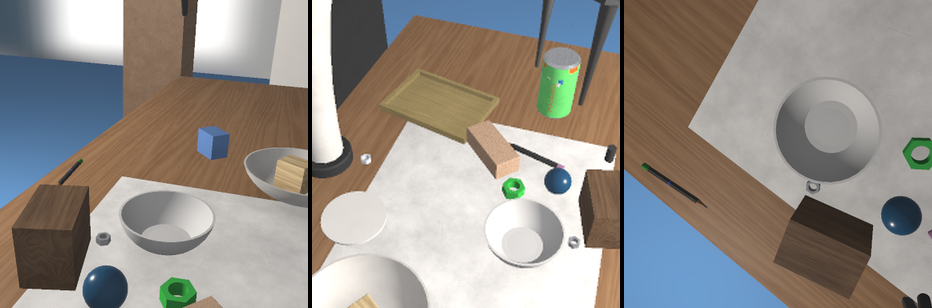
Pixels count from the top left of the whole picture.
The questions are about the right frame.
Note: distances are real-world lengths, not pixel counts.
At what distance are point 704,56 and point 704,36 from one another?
2.4 cm

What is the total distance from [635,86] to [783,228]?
0.278 meters

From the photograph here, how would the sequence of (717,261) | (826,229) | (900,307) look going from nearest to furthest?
(826,229) < (900,307) < (717,261)

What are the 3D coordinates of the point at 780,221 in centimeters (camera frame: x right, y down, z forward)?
(0.3, 8.9, 44.9)

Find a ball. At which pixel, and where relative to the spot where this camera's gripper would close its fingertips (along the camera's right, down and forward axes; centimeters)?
(901, 215), offset (13.8, 1.0, 22.2)

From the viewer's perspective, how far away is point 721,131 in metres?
0.441

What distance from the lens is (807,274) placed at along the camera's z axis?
0.368m

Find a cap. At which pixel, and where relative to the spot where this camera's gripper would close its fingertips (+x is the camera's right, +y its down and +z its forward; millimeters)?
(923, 301), offset (181, 120, 265)

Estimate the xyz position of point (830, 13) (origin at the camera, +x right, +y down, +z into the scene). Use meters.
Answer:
(0.058, -0.155, 0.367)

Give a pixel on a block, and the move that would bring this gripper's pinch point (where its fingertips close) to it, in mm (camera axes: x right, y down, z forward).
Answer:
(826, 246), offset (57, 42, 221)

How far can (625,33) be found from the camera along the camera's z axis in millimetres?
451

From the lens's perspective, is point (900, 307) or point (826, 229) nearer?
point (826, 229)

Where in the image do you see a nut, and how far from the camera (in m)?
[811,190], 0.418 m

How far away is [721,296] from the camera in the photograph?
1344 mm

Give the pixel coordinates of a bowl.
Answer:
(827, 130)

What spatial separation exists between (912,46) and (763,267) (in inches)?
13.47

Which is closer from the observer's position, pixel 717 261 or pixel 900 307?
pixel 900 307

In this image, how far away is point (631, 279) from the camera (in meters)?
1.467

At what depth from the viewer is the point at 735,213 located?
0.466 m

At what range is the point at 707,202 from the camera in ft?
1.561

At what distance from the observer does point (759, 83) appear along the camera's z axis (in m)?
0.410

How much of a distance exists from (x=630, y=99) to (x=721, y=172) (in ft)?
0.532
